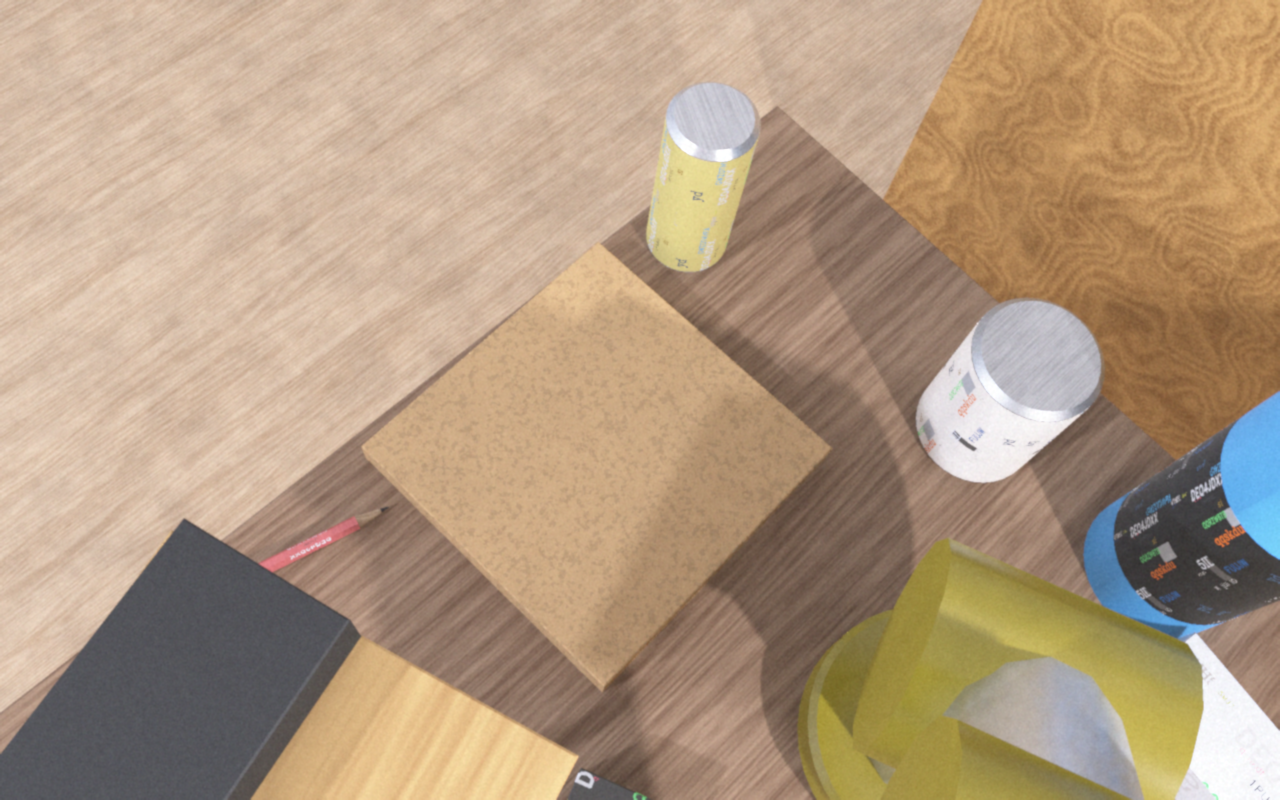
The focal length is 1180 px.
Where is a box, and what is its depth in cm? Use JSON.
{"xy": [597, 461], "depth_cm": 69.0}
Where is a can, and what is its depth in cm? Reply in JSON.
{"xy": [701, 174], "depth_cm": 65.9}
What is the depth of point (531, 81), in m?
1.74
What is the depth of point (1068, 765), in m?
0.41
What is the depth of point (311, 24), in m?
1.74
